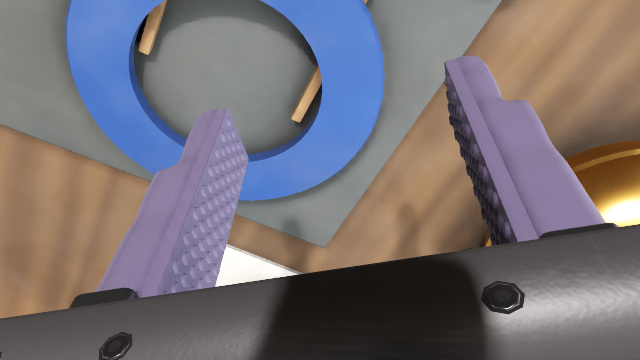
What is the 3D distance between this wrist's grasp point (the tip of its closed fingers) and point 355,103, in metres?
0.121

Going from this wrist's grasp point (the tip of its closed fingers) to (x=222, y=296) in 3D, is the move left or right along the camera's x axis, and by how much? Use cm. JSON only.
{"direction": "left", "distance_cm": 2.0}

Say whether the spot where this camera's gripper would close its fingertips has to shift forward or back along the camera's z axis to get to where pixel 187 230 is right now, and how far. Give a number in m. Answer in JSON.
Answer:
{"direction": "back", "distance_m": 0.042}

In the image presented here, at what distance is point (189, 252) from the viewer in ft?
0.357

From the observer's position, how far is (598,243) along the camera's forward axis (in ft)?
0.199

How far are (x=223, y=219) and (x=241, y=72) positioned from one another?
0.163 metres

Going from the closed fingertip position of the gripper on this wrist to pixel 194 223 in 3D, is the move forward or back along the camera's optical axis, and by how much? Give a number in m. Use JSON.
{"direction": "back", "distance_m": 0.038}

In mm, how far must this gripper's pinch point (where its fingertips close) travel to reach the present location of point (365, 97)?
120

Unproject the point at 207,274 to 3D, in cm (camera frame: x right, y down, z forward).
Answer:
(-2.6, 2.2, 11.5)

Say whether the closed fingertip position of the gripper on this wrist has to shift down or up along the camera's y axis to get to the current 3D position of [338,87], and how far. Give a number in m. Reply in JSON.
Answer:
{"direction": "up", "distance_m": 0.029}

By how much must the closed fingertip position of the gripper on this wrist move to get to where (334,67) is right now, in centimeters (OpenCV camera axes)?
(0.2, -3.8, 10.5)

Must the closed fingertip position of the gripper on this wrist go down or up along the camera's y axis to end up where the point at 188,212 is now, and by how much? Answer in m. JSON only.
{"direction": "down", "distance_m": 0.028}

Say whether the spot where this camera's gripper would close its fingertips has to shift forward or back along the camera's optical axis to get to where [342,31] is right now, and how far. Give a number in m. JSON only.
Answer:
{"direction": "forward", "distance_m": 0.093}

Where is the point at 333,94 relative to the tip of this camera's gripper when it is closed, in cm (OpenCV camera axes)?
(0.1, -2.6, 11.6)

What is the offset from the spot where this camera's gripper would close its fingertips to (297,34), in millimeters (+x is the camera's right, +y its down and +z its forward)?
(-18, -57, 112)

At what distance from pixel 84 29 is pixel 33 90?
0.064 m

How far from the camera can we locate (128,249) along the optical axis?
105 millimetres

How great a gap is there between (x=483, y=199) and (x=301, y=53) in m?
0.182

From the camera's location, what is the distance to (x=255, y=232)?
1.191 ft

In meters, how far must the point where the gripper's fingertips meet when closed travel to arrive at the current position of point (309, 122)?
0.145
